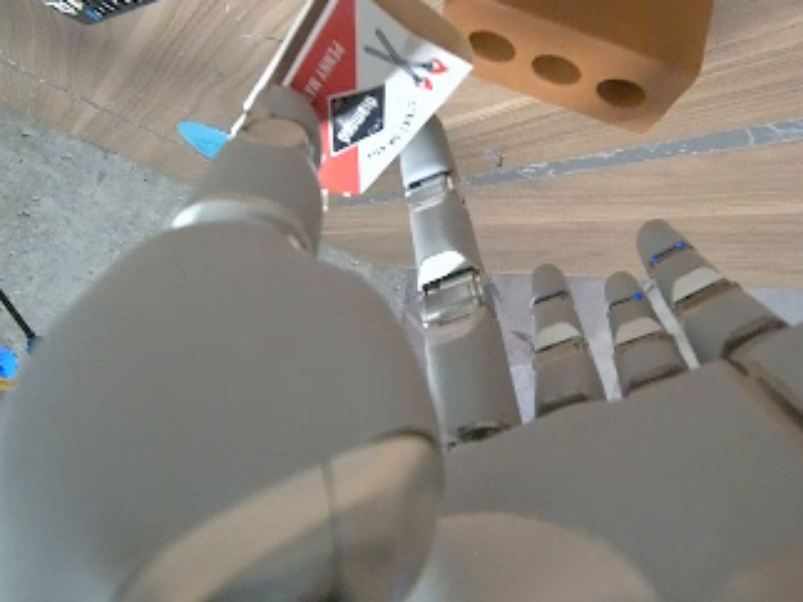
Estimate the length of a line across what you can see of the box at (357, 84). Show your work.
Physical size ≈ 3.6 cm
Opposite edges: (290, 31), (419, 133)
Apparent size = √((419 − 290)² + (133 − 31)²) = 164 px
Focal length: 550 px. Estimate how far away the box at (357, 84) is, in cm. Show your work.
Depth = focal length × physical size ÷ apparent size = 550 × 3.6 ÷ 164 = 12.1 cm
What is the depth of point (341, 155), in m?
0.142
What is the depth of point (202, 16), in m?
0.351
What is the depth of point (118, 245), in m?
0.818
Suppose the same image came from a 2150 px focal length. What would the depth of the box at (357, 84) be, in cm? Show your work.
Depth = focal length × physical size ÷ apparent size = 2150 × 3.6 ÷ 164 = 47.2 cm
